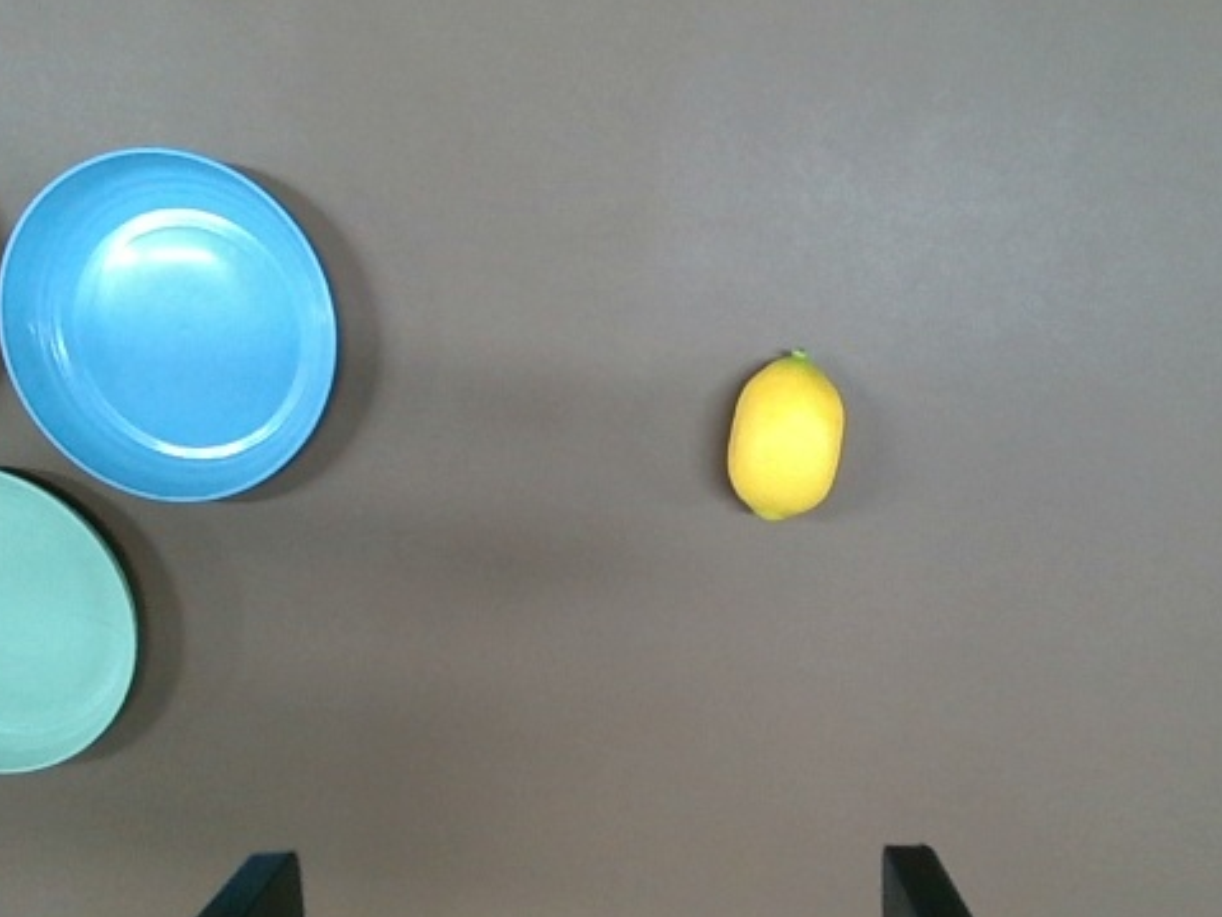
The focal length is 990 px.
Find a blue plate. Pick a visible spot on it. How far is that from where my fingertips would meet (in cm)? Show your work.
Where the fingertips would meet: pixel (595, 862), depth ≈ 16.4 cm
Blue plate: pixel (164, 296), depth ≈ 57.1 cm
Ahead = object depth − fingertip depth = 57.1 − 16.4 = 40.7 cm
Right of the fingertips ≈ -27.9 cm
Down from the fingertips ≈ -18.0 cm
Straight-line distance = √(ahead² + right² + down²) = √(40.7² + (-27.9)² + (-18.0)²) = 52.5 cm
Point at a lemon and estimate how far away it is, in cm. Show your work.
Pixel: (787, 416)
Edges: (773, 517), (800, 353)
Apparent size = √((800 − 773)² + (517 − 353)²) = 166 px
Actual size ≈ 8.9 cm
Distance from the camera = focal length × actual size / apparent size = 990 × 8.9 / 166 = 53.1 cm
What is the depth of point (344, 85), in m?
0.549
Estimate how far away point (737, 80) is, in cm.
53.6
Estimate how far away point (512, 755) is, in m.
0.628
